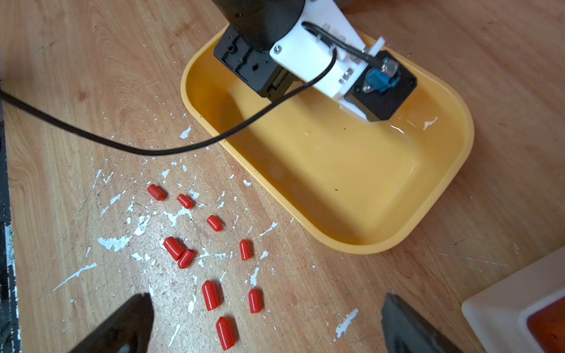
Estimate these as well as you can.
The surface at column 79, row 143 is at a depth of 29.3cm.
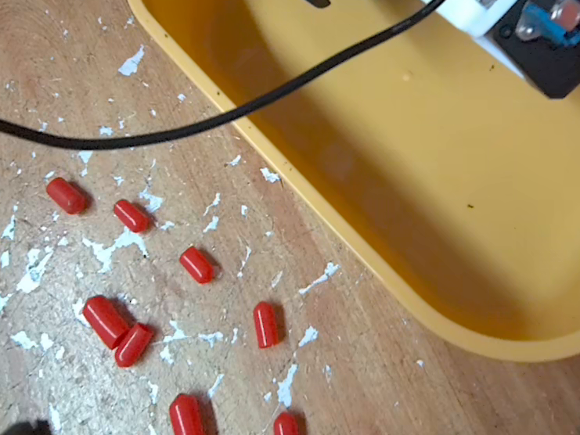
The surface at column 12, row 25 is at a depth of 31.3cm.
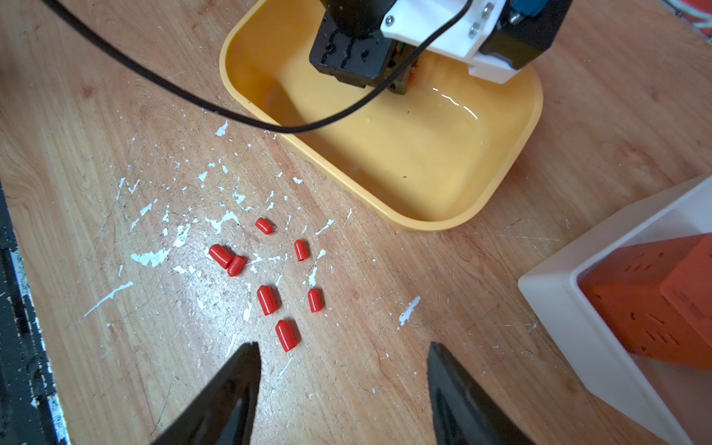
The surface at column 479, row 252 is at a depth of 22.7cm.
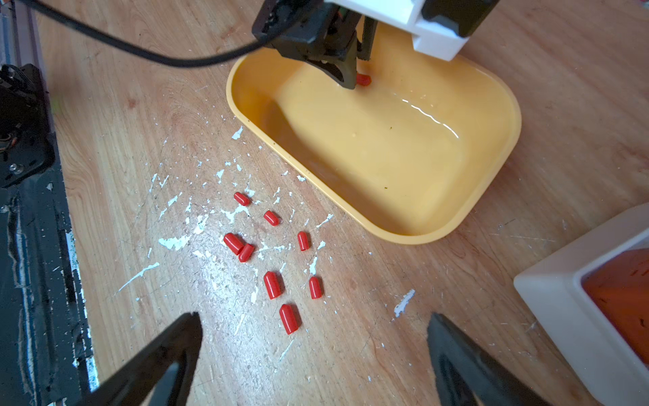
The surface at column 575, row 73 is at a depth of 25.5cm.
